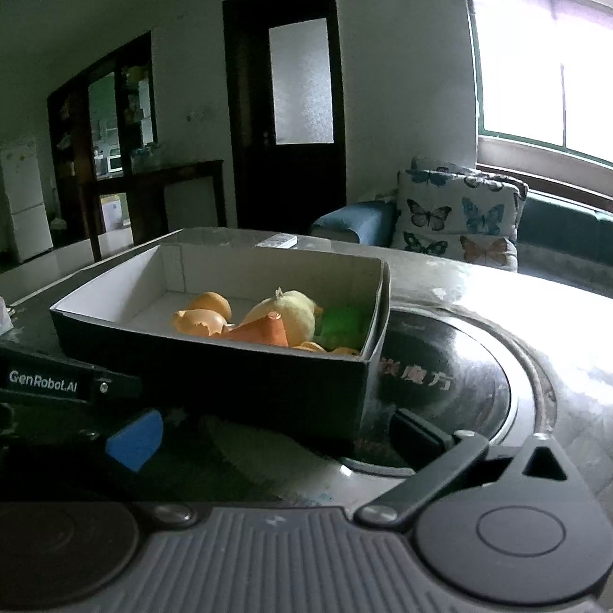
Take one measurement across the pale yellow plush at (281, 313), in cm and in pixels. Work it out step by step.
Physical size ≈ 5.1 cm
Edge pixels: (258, 303), (314, 328)
Apparent size = √((314 - 258)² + (328 - 303)²) = 61 px
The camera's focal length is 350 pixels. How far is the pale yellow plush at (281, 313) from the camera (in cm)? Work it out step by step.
Distance = focal length × physical size / apparent size = 350 × 5.1 / 61 = 29.3 cm
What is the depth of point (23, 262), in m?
3.151
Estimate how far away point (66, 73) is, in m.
2.674
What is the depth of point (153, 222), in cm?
291.1
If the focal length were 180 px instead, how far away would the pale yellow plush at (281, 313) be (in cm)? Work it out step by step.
Distance = focal length × physical size / apparent size = 180 × 5.1 / 61 = 15.0 cm
